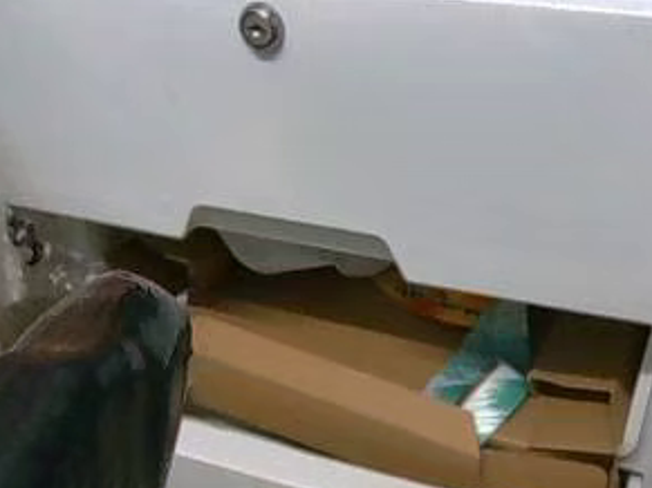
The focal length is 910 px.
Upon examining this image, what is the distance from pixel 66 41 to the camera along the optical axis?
0.42m

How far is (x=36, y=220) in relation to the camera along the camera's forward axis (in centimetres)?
50.3

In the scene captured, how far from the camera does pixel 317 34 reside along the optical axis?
0.37 m

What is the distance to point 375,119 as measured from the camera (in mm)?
382

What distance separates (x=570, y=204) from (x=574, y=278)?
37 mm

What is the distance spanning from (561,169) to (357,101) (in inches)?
3.48

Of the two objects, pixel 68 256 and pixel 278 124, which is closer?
pixel 278 124

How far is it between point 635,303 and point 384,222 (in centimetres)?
11.5

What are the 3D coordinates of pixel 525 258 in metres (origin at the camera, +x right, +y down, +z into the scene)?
(0.087, 0.007, 0.389)

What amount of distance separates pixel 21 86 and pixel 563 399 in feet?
1.02

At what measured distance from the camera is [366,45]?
36.5cm

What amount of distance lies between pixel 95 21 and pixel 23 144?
0.09 meters

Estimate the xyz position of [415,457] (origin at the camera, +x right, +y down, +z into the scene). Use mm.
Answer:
(50, 117, 489)

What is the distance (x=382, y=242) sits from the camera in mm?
423

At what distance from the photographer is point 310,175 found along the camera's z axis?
413 mm

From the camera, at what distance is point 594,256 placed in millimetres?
375

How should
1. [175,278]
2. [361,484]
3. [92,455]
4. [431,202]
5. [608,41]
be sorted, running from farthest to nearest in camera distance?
[175,278] → [361,484] → [431,202] → [608,41] → [92,455]

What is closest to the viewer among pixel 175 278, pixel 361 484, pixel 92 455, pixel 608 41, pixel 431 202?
pixel 92 455

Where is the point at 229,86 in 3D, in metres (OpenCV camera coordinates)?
(-0.041, -0.068, 0.404)

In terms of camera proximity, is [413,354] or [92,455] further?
[413,354]

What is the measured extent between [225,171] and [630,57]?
19.2cm

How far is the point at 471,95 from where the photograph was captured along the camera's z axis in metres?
0.36

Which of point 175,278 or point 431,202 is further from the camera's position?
point 175,278
